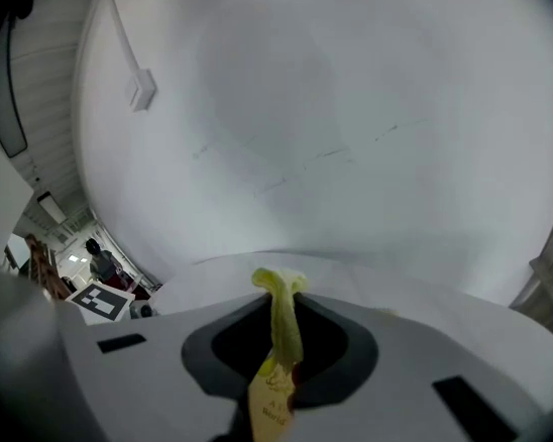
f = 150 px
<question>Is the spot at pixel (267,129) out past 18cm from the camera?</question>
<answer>yes</answer>
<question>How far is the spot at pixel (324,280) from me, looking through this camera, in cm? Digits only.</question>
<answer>25.4</answer>
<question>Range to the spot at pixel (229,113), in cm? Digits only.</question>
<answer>24.9</answer>
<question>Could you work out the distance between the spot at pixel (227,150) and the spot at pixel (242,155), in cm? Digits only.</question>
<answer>3.8</answer>
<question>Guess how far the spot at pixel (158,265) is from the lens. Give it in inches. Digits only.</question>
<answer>46.3</answer>
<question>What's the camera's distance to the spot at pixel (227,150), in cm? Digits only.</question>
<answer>30.0</answer>
